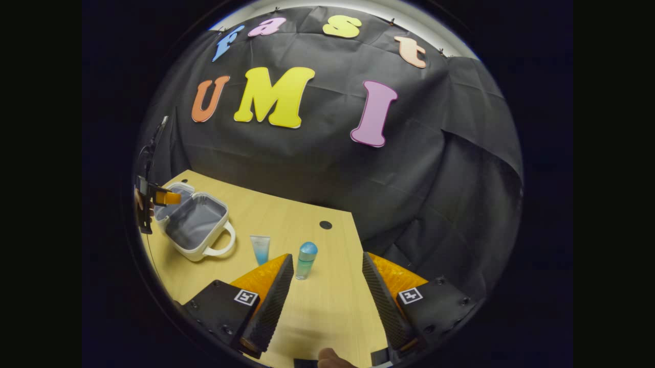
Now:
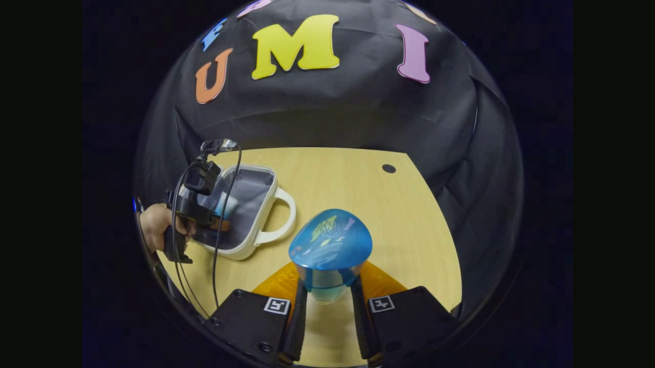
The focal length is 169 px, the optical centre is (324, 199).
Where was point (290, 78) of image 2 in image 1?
[260, 129]
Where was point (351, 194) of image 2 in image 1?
[280, 242]
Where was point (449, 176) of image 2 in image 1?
[399, 234]
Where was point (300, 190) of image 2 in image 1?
[244, 228]
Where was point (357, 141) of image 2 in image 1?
[306, 195]
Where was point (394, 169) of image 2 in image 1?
[330, 226]
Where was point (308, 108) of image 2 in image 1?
[270, 159]
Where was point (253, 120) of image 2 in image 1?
[224, 159]
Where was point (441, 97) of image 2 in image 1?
[396, 160]
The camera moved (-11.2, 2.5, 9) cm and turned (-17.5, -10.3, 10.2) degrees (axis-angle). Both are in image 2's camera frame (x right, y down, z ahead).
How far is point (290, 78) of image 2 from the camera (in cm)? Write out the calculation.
Same point in image 1: (260, 129)
Lens distortion: too large to triangulate
Estimated depth ≈ 47.2 cm
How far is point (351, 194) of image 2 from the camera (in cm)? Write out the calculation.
Same point in image 1: (280, 242)
Lens distortion: too large to triangulate
Estimated depth ≈ 49.3 cm
